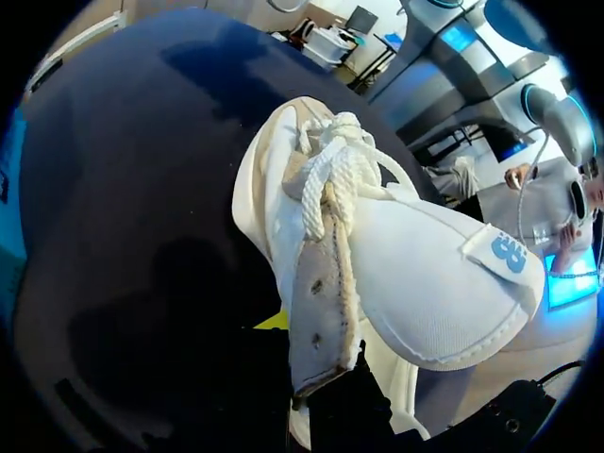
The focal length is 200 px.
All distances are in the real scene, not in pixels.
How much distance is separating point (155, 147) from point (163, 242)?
0.111m

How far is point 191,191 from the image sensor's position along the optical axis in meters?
0.174

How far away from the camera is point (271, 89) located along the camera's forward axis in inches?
10.23

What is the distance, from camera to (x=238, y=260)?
0.177m

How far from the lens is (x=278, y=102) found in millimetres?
256

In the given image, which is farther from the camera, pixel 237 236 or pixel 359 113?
pixel 359 113

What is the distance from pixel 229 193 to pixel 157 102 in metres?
0.185

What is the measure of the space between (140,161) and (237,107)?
0.477 feet

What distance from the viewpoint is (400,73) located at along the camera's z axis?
47.4 cm

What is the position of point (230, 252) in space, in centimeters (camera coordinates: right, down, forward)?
(-6.4, 1.9, 17.6)

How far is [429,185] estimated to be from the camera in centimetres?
38.6

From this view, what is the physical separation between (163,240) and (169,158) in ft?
0.295

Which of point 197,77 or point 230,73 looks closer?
point 197,77

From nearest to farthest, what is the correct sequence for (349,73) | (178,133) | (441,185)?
1. (178,133)
2. (441,185)
3. (349,73)

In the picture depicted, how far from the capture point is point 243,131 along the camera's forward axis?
0.216m

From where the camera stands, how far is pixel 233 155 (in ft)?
0.667

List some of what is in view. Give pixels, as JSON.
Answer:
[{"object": "laces", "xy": [326, 180]}, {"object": "folded-out tongue", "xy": [444, 283]}]

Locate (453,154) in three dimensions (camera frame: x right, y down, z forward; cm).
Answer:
(188.4, -94.8, 177.8)
